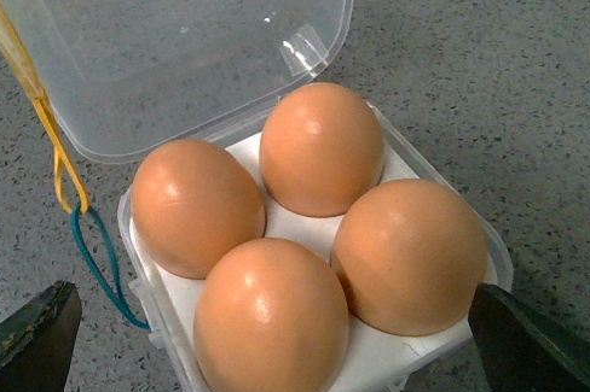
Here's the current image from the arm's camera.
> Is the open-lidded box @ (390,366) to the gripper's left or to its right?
right
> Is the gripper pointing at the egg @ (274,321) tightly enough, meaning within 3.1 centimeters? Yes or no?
yes
